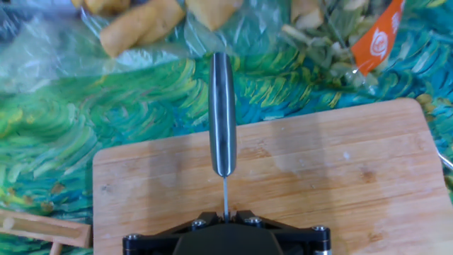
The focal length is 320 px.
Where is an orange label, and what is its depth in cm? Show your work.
Pixel: (371, 49)
Edges: (357, 65), (401, 15)
Size in pixels = sqrt((401 - 357)^2 + (65 - 15)^2) = 67 px
True size: about 6.7 cm
Distance from the camera = focal length * true size / size in pixels = 320 * 6.7 / 67 = 32.0 cm
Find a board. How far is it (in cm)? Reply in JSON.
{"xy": [338, 170], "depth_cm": 30.2}
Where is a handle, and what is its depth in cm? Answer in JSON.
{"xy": [222, 114], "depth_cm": 17.3}
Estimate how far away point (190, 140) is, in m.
0.328
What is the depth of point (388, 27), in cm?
29.8
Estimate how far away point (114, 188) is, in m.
0.318
